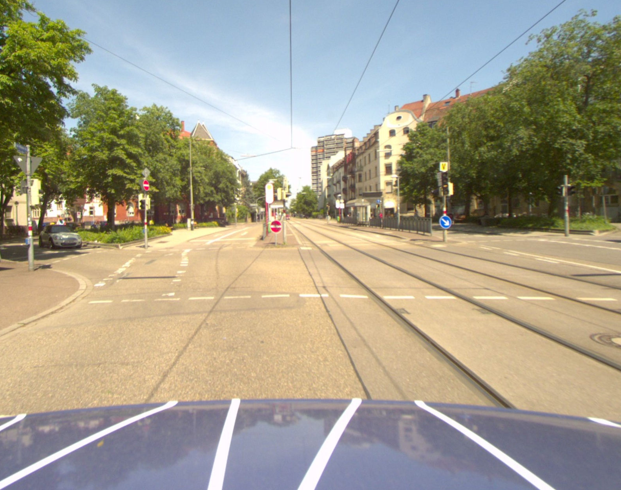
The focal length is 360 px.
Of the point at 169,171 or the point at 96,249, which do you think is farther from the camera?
the point at 169,171

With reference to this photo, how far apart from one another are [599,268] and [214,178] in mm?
46282

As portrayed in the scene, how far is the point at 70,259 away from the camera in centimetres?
1429

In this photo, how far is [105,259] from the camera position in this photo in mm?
14006

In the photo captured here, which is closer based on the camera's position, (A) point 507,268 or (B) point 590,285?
(B) point 590,285

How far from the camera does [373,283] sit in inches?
359

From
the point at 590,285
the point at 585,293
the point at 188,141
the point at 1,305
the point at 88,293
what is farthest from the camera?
the point at 188,141

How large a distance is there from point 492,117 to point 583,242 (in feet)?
49.5

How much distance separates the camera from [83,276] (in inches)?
408

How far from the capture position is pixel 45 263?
13.1m

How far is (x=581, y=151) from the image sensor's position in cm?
2363

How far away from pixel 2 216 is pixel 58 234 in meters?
20.3

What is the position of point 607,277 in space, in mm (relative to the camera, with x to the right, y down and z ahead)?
(6575, 692, 9968)

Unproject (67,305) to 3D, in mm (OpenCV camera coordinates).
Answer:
(-5174, 1314, 6762)

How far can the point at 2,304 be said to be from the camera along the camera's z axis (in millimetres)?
6424

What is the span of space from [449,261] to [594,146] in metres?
18.9

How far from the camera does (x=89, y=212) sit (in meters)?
67.3

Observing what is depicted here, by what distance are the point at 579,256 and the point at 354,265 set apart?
25.9 feet

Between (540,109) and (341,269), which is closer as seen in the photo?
(341,269)

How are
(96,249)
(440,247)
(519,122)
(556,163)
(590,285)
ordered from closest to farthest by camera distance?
(590,285)
(440,247)
(96,249)
(519,122)
(556,163)

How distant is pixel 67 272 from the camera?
11.1 m

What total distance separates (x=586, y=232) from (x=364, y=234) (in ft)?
40.6

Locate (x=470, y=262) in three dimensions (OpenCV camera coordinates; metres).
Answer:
(4.92, 0.52, 13.03)
